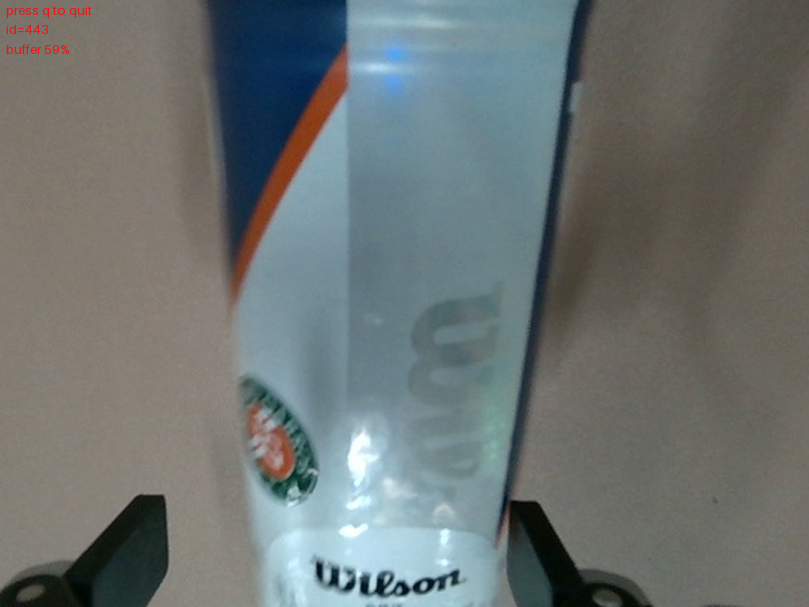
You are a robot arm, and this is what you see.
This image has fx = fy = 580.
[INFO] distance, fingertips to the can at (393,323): 8.7 cm
